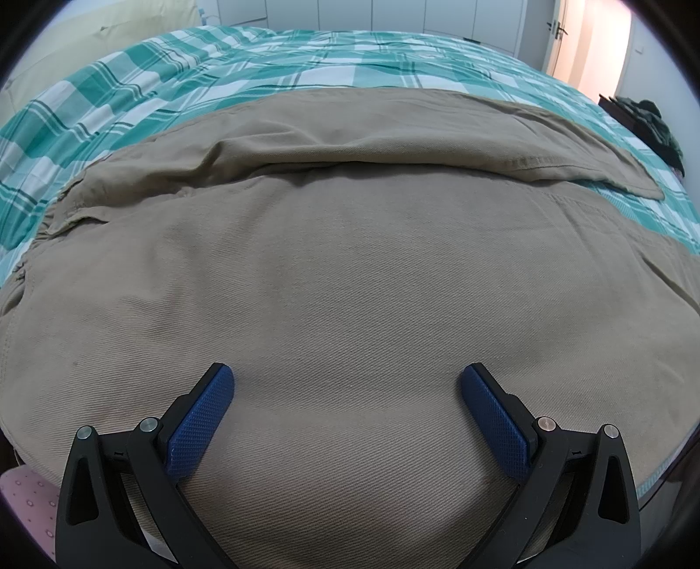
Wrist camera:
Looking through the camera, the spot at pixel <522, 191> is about 157 mm away.
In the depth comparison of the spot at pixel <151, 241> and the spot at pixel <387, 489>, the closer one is the spot at pixel <387, 489>.
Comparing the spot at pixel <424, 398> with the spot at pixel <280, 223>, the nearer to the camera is the spot at pixel <424, 398>.
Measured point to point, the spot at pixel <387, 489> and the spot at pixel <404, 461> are 12 mm apart.
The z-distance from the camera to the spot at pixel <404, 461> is 78 mm.
